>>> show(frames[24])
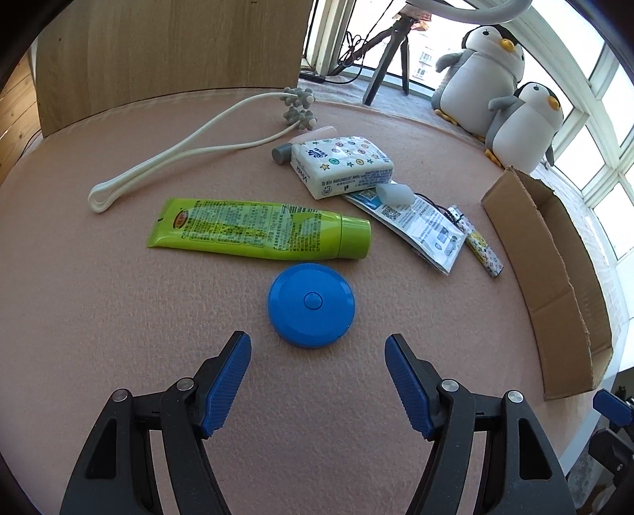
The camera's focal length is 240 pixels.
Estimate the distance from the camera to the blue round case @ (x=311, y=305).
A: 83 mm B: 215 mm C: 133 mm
C: 133 mm
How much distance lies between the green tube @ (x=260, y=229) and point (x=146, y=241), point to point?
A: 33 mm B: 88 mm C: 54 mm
B: 88 mm
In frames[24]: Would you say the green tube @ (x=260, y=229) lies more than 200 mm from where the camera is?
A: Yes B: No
B: No
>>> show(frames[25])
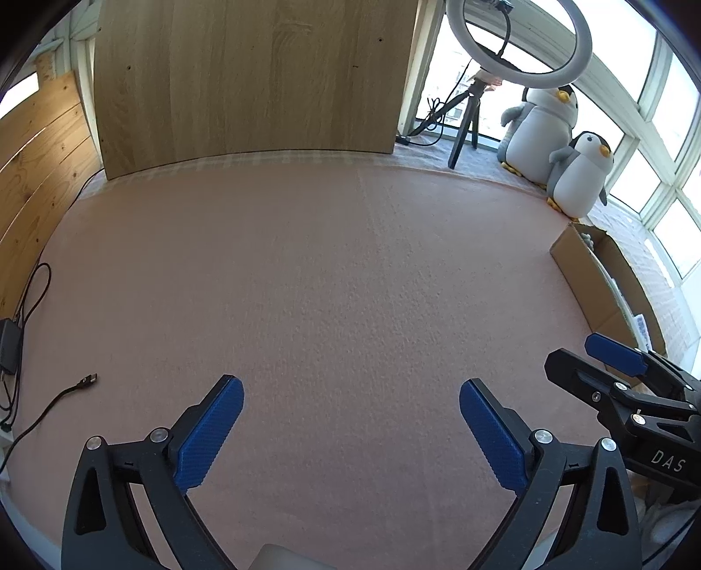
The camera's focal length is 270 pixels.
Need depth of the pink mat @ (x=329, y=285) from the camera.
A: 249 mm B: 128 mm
A: 249 mm
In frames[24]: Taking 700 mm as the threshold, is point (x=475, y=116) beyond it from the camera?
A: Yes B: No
B: No
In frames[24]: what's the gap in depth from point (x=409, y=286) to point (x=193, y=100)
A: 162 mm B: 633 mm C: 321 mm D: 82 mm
D: 82 mm
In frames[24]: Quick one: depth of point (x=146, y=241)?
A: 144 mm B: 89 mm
A: 144 mm
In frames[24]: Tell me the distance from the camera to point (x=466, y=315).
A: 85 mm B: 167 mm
B: 167 mm
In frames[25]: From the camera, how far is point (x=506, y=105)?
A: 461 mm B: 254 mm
A: 461 mm
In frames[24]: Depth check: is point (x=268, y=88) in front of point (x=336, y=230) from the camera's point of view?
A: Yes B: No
B: No
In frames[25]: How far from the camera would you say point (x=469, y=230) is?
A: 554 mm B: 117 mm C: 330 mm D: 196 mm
C: 330 mm
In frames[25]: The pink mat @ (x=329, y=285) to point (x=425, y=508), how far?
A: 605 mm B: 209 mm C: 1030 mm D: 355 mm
B: 209 mm
